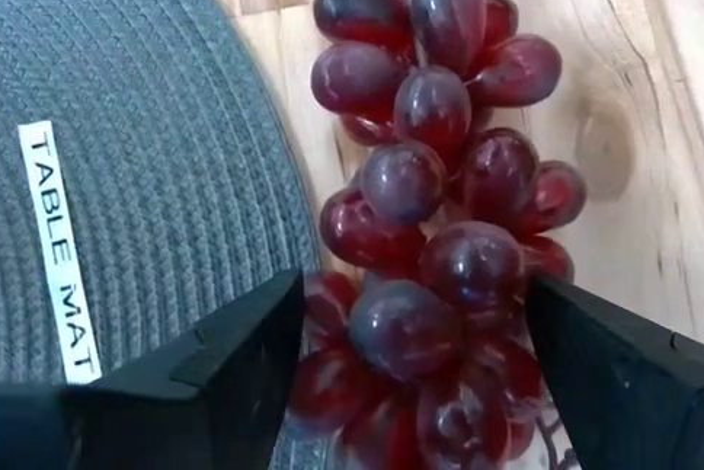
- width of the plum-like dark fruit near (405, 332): 2.0 cm
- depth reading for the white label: 12.9 cm
